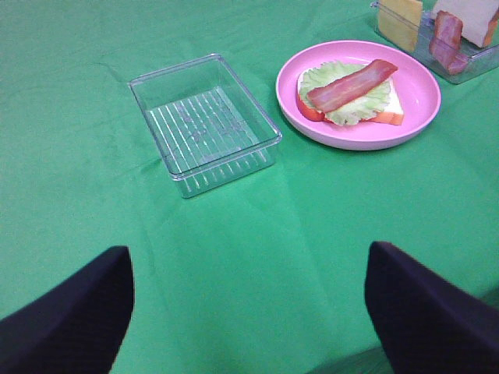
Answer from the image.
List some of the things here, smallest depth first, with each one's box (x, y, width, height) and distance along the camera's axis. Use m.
white bread slice: [296, 70, 108, 55], 0.489 m
green lettuce leaf: [299, 62, 92, 63], 0.493 m
bacon strip: [307, 59, 91, 54], 0.499 m
clear plastic container: [129, 54, 152, 144], 0.511 m
pink plate: [276, 40, 165, 110], 0.524 m
bacon strip: [430, 10, 38, 65], 0.530 m
clear plastic container: [370, 1, 129, 83], 0.536 m
yellow cheese slice: [378, 0, 45, 52], 0.589 m

